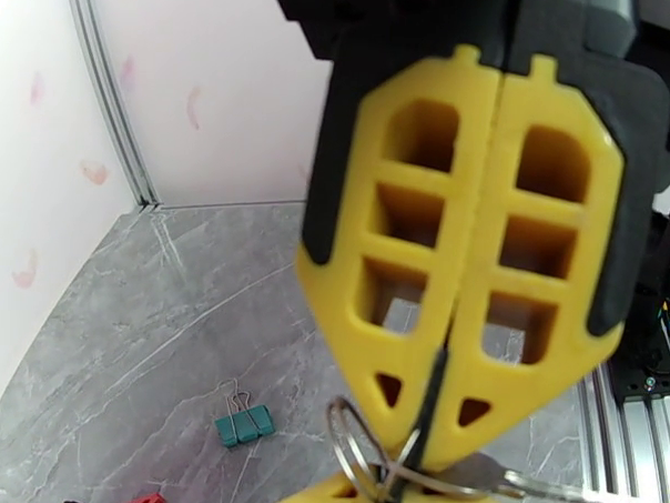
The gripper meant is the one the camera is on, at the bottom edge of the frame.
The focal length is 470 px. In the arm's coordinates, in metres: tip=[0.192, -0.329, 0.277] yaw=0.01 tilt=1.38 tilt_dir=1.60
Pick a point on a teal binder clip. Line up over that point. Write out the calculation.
Teal binder clip: at (245, 423)
Spot straight below the gripper: (405, 477)
Gap right in the picture ≈ -0.168 m
Gap up in the picture ≈ 0.168 m
Picture right, in the arm's axes = (cos(yaw), sin(yaw)) = (cos(0.01), sin(0.01)) = (1.000, 0.010)
Picture up, in the arm's axes = (-sin(yaw), cos(yaw)) = (-0.010, 1.000)
Move = gap right × picture right + gap up × picture up = -0.168 × (1.000, 0.010) + 0.168 × (-0.010, 1.000) = (-0.170, 0.166) m
Goal = tip + move = (0.192, -0.329) + (-0.170, 0.166) = (0.022, -0.163) m
Distance to move = √((-0.170)² + 0.166²) = 0.238 m
Lined up before moving (within 0.02 m)? 0.238 ≥ 0.02, so no
